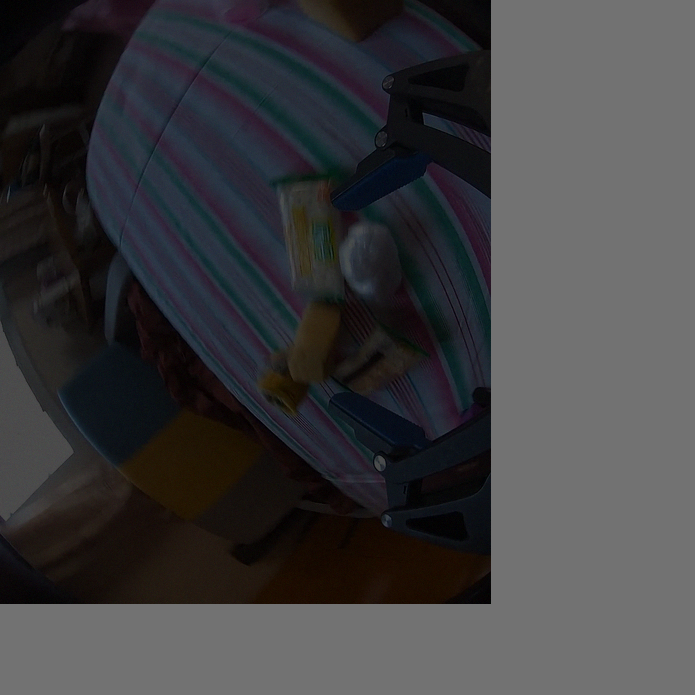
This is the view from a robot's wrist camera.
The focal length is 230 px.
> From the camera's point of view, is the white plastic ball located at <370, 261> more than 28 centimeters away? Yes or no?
No.
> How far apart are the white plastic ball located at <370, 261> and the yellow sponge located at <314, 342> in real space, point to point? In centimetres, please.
7.2 centimeters.
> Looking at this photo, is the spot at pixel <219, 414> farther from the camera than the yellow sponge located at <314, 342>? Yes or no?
Yes.
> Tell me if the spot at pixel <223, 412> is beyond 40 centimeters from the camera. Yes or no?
Yes.
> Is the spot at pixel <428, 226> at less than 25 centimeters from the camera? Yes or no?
Yes.
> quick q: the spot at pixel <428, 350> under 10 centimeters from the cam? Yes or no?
No.
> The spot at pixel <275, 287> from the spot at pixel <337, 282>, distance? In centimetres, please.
7.7 centimeters.
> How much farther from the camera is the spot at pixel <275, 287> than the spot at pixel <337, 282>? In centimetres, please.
6.1 centimeters.
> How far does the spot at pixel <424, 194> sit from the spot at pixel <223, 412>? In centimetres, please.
54.2 centimeters.
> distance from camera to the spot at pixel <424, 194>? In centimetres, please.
12.5 centimeters.
